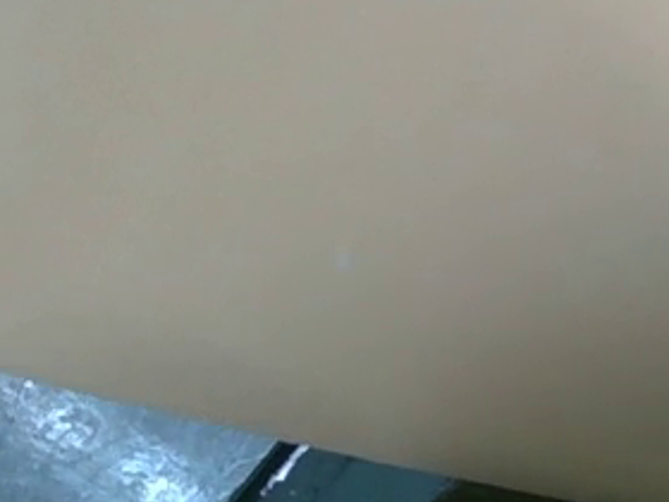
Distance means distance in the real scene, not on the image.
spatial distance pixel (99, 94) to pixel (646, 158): 4.6 centimeters
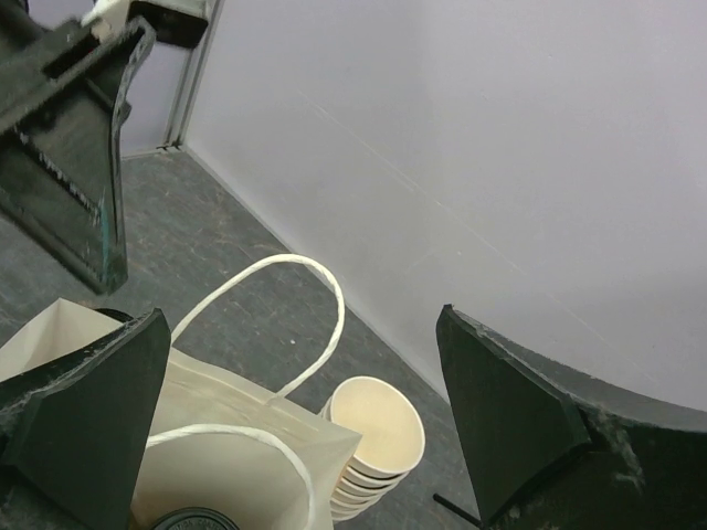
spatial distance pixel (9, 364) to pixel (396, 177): 59.8 centimeters
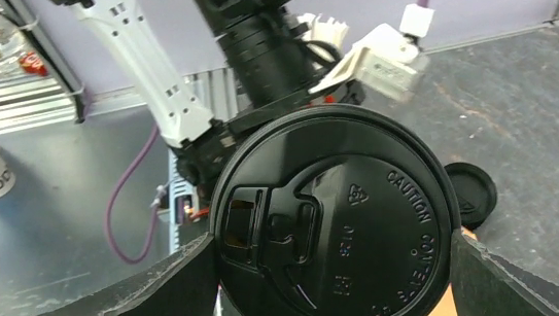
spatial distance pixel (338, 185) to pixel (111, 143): 77.4 centimeters
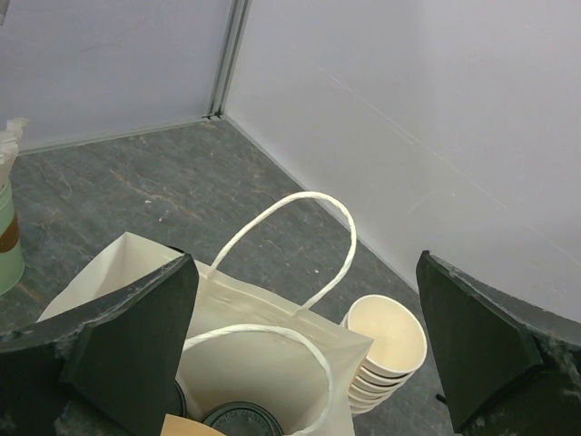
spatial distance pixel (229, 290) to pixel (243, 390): 12.6 centimeters
